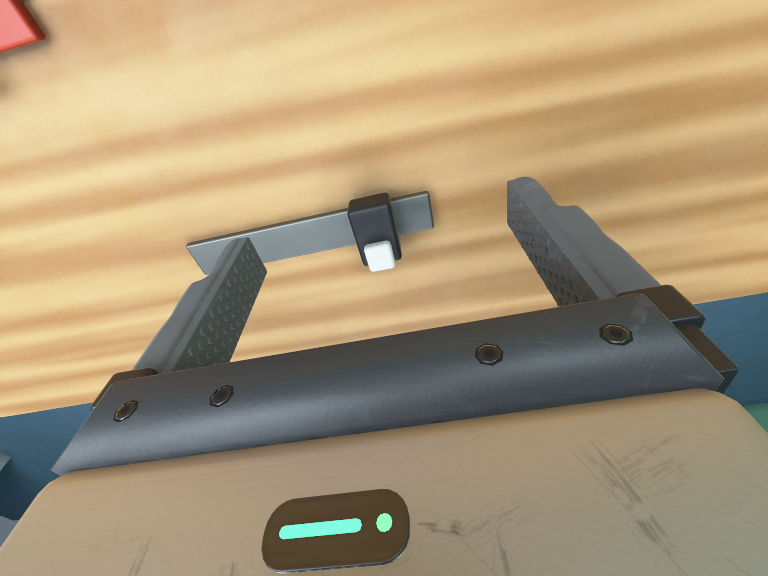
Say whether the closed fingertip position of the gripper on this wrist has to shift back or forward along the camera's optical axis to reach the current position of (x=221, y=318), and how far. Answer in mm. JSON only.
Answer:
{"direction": "back", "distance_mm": 31}

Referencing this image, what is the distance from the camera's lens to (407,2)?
17.2cm

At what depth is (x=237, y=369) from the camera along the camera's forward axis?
70 millimetres

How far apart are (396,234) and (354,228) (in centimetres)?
2.8

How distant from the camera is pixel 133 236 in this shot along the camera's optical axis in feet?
0.82

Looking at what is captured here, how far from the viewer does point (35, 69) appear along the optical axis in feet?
0.61

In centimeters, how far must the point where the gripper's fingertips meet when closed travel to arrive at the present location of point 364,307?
15.5

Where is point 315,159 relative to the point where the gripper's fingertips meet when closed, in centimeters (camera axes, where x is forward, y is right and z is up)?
(6.8, -4.1, 5.6)

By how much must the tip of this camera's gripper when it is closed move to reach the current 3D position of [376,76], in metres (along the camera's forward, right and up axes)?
(0.041, -0.001, 0.092)

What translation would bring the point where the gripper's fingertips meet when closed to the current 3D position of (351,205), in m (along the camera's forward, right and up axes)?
(0.070, -0.018, 0.027)

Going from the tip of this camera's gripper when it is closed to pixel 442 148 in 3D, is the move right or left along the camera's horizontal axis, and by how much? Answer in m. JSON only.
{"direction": "right", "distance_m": 0.040}

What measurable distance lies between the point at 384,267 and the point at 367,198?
0.05m

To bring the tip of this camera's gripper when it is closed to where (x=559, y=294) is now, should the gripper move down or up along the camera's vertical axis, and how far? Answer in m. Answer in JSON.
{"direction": "down", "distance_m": 0.027}

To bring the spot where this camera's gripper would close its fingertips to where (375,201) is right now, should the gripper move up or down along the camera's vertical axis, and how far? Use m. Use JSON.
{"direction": "up", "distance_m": 0.029}

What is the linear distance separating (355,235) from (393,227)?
25 millimetres

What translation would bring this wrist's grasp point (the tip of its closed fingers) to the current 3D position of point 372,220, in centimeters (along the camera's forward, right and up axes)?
(6.7, -0.4, 1.7)

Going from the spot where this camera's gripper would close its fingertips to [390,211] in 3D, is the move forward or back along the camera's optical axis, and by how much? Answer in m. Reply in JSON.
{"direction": "forward", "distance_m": 0.065}

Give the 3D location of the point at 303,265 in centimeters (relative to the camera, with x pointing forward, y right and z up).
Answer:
(27.0, -6.3, 1.8)

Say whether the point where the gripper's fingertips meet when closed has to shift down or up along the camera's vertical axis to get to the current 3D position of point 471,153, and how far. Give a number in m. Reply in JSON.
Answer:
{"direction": "up", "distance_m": 0.060}

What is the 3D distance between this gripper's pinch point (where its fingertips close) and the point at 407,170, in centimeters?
9.2
